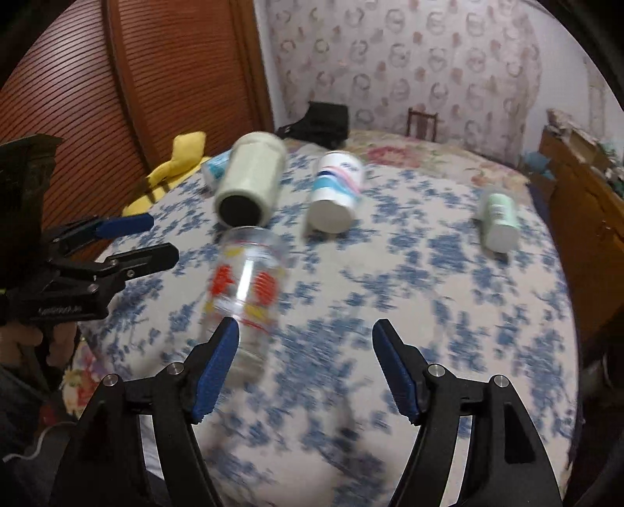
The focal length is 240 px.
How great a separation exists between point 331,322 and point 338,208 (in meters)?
0.113

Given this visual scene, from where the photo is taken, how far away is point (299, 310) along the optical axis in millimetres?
206

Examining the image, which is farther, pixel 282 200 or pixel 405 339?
pixel 282 200

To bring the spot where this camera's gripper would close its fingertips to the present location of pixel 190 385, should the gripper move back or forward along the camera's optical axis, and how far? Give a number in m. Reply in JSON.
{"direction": "back", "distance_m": 0.062}

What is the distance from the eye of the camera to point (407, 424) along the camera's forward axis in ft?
0.418

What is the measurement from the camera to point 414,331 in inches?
6.97

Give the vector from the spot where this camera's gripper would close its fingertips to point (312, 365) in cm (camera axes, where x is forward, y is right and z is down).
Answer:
(4.1, 0.4, 4.5)

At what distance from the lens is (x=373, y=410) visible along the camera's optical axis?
140mm

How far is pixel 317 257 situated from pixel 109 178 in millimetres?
835

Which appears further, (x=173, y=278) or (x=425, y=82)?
(x=425, y=82)

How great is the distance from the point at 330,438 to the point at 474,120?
2.096 metres

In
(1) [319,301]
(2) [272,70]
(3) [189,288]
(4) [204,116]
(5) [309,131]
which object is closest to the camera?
(1) [319,301]

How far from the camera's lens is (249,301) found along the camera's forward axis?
0.156 m

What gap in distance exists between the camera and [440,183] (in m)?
0.327

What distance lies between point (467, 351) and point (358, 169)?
0.738 ft

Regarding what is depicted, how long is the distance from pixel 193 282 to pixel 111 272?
0.450 feet

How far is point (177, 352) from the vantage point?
0.185 metres

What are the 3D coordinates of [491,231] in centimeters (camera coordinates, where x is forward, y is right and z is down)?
(20.4, 20.4, -3.0)

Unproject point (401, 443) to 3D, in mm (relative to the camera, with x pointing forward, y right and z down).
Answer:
(118, 65, 126)

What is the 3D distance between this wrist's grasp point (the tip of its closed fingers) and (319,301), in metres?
0.081

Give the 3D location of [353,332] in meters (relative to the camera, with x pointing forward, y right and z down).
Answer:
(0.185, 0.039, 0.059)

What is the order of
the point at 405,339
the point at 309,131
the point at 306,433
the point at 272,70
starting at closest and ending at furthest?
the point at 306,433 → the point at 405,339 → the point at 309,131 → the point at 272,70

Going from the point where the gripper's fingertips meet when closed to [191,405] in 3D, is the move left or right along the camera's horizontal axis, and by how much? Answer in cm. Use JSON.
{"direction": "left", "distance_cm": 3.7}

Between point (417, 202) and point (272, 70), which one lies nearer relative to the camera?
point (417, 202)

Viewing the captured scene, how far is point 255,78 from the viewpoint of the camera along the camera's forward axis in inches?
41.01

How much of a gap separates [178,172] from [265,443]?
0.752 meters

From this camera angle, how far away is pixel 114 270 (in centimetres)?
10.6
